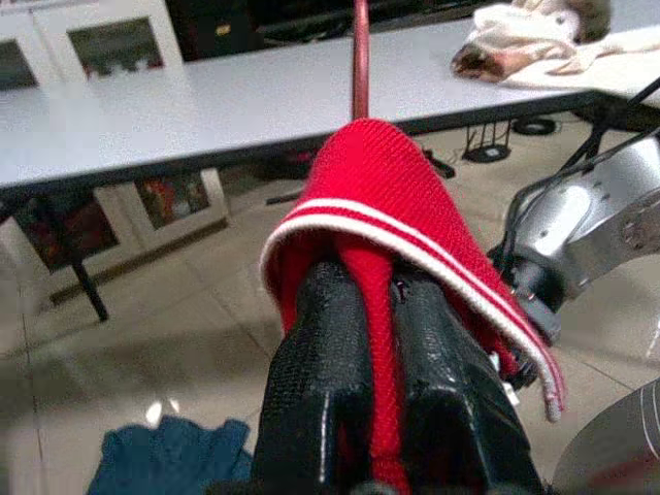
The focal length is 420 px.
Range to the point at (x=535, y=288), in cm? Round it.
About 25 cm from the camera.
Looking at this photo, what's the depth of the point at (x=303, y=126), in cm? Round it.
It's 50 cm away.
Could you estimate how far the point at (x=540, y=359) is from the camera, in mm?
The point at (x=540, y=359) sits about 83 mm away.
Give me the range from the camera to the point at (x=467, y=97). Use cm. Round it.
Maybe 51 cm.
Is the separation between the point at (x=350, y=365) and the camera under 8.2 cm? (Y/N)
Y
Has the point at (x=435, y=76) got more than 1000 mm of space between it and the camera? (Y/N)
N
